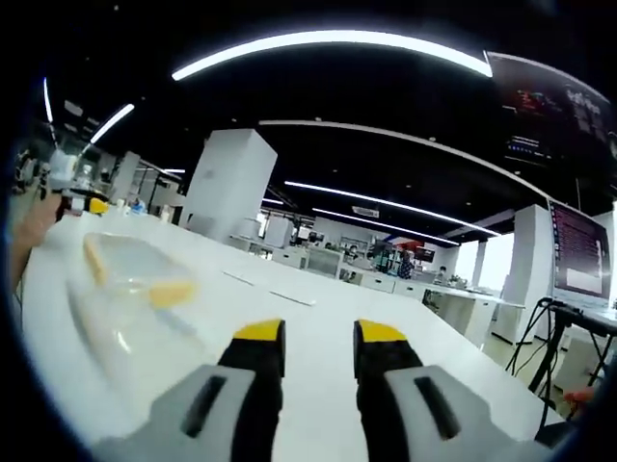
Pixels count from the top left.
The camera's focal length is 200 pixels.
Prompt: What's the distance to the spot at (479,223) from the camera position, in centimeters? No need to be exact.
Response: It's 402 centimeters away.

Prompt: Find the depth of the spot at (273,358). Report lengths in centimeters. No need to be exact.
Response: Roughly 7 centimeters.

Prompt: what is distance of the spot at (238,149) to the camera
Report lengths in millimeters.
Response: It's roughly 3094 millimeters from the lens.

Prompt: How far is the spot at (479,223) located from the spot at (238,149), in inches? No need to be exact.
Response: approx 225 inches

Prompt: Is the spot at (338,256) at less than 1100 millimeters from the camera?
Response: Nope.

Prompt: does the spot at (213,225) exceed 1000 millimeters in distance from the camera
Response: Yep.

